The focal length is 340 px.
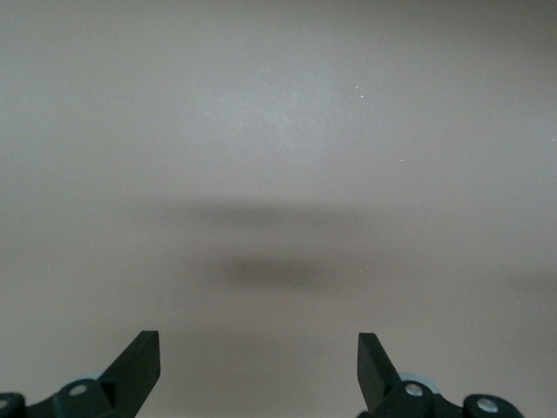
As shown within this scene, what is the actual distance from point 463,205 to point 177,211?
0.392m

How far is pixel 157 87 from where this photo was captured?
1.423 feet

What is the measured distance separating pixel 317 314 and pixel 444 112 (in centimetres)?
32.6

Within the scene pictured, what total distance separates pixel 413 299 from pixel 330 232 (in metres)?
0.158

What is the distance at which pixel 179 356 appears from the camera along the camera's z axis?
0.494 m

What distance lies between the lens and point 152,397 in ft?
1.793

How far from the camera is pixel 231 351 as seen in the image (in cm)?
49.3

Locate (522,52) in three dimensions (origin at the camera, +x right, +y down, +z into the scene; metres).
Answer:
(0.312, -0.208, 0.434)

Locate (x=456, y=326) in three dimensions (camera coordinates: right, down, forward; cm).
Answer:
(25.6, 16.6, 49.0)

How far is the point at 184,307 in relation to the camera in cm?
48.1

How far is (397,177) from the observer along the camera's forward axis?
1.495 feet

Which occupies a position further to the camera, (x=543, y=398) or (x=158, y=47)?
(x=543, y=398)

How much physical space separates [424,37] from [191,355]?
1.770 feet

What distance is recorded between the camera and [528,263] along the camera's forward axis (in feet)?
1.562

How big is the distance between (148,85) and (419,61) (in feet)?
1.153

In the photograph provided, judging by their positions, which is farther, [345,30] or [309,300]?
[309,300]

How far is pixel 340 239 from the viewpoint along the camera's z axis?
1.541 feet

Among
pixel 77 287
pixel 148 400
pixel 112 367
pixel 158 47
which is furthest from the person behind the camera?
pixel 148 400

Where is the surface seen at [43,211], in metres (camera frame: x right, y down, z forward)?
(-0.325, -0.003, 0.458)

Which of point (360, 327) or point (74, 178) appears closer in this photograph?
point (74, 178)

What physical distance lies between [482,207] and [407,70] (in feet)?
0.696

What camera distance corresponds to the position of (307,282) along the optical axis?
0.478 meters

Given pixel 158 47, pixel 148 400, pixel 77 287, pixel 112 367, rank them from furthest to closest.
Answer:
1. pixel 148 400
2. pixel 77 287
3. pixel 158 47
4. pixel 112 367
